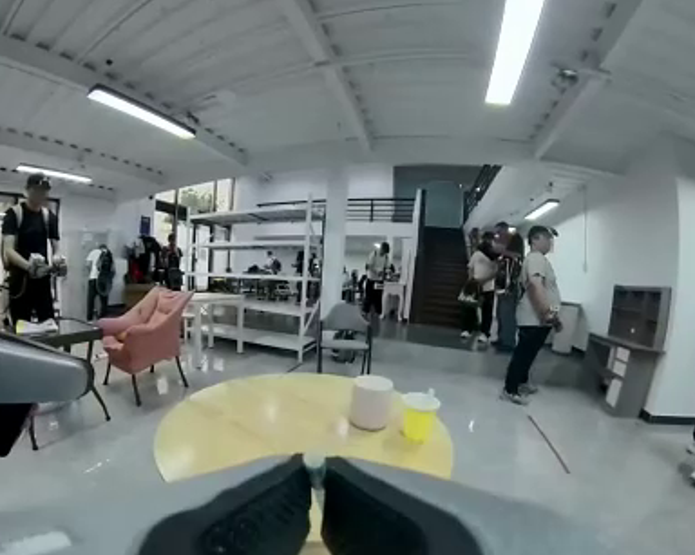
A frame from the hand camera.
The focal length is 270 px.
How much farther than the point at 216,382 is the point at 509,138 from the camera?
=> The point at 509,138 is farther by 0.87 metres.
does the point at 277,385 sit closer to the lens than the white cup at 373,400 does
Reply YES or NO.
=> NO
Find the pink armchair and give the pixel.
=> 145,331
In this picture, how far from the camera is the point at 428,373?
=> 3.25 metres or so.
